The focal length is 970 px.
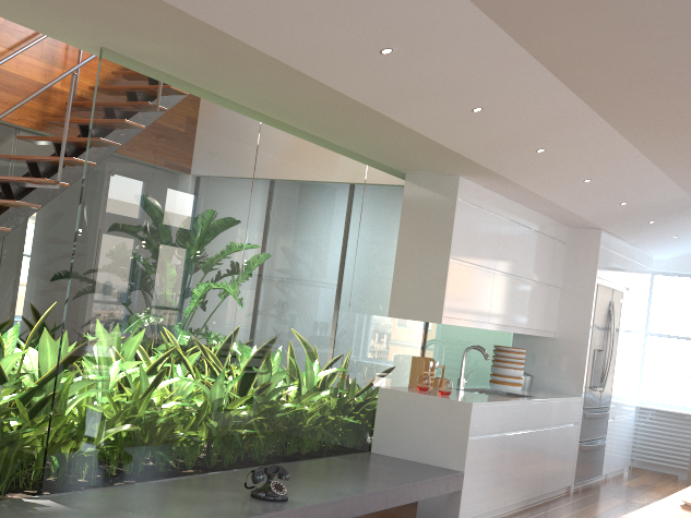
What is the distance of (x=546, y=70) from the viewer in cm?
455

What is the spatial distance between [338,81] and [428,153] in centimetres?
154

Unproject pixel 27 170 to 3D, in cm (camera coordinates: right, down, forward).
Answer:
(-227, -63, 685)

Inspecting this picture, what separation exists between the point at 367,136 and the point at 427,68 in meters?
1.15

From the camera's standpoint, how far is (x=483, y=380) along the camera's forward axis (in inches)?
322

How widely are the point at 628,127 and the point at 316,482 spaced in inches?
104

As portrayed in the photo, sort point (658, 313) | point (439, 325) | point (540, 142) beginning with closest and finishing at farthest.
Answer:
point (540, 142), point (439, 325), point (658, 313)

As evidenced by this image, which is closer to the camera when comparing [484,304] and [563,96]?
[563,96]

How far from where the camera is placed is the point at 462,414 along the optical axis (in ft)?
20.3

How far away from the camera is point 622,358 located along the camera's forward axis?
945 centimetres

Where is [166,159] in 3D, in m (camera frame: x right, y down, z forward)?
(-0.83, -0.46, 4.46)

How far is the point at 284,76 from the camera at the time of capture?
4207 mm

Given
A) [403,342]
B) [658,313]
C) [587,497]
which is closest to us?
[403,342]

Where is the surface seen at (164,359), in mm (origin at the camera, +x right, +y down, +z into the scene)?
(-861, 477, 4567)

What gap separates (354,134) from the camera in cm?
538

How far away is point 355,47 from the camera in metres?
3.94

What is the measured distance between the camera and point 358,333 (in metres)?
6.21

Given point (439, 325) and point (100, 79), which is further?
point (439, 325)

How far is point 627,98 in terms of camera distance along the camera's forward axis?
4903mm

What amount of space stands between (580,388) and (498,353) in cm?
94

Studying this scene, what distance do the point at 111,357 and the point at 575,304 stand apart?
5.18 metres

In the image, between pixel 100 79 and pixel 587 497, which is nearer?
pixel 100 79

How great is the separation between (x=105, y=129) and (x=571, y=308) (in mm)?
5378
